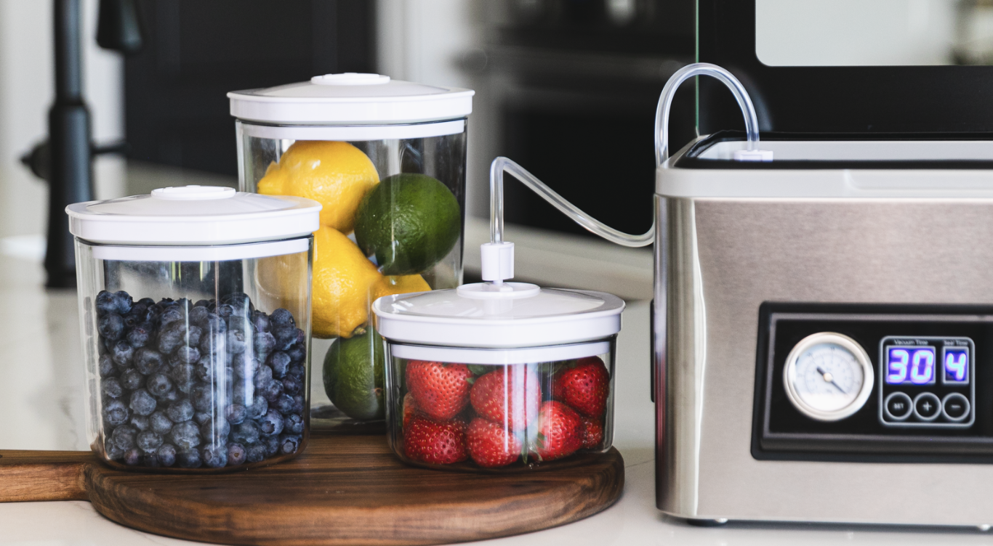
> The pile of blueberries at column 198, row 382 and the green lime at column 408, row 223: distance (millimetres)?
I get 157 millimetres.
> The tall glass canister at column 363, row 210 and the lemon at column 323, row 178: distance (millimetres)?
I get 28 millimetres.
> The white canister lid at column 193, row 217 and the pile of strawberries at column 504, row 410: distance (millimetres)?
I get 184 millimetres.
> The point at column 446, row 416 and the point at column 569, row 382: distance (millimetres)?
I get 66 millimetres.
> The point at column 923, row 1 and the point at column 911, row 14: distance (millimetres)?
I get 19 millimetres.
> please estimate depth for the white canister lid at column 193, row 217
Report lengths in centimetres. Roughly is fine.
About 84 centimetres from the camera.
